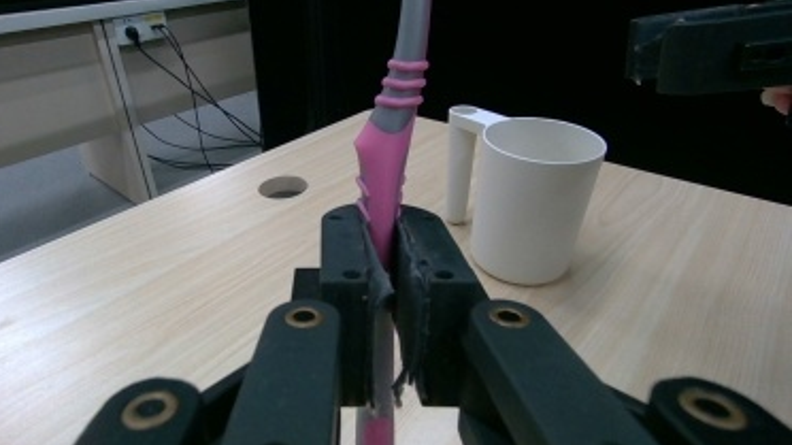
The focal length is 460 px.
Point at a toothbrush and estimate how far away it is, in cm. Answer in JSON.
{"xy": [382, 141], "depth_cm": 9.3}
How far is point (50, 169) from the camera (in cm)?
205.5
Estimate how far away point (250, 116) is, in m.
2.138
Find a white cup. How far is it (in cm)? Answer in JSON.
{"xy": [520, 211], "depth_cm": 29.2}
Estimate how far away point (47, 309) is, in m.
0.319
